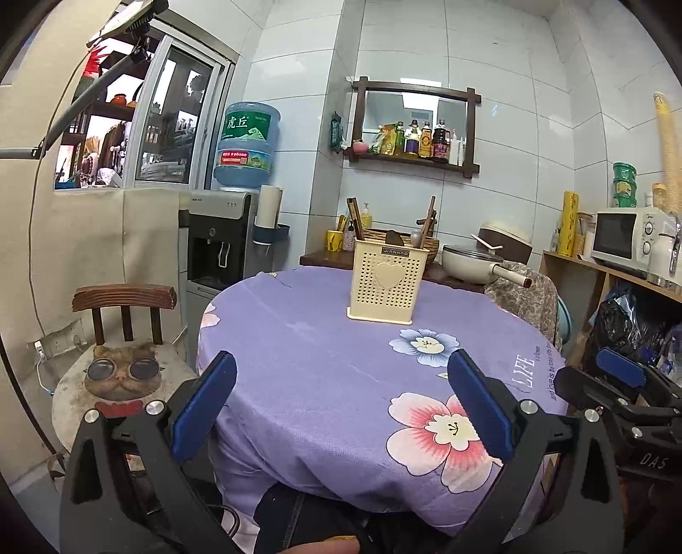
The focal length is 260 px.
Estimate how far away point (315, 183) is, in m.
1.150
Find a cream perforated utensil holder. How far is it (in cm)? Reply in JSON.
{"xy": [387, 272], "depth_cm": 49.0}
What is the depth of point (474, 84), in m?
1.134
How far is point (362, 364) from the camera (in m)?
0.355
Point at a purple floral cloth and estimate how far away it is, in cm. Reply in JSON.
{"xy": [342, 408], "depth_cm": 25.8}
